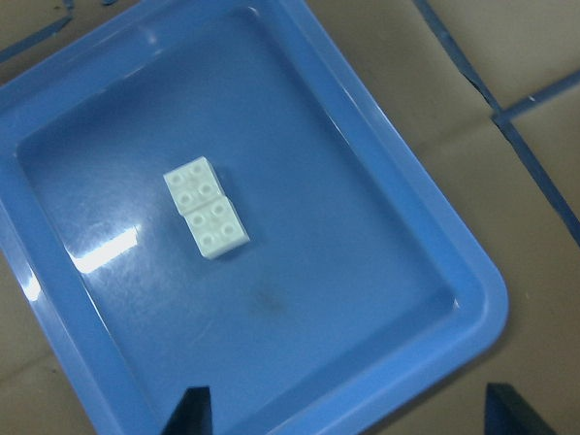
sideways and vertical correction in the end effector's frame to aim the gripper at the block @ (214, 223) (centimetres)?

7.9 centimetres left and 4.7 centimetres up

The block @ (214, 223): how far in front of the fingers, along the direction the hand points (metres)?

approximately 0.153 metres

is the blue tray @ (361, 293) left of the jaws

no

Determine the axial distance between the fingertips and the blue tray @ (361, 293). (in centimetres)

approximately 15.3 centimetres

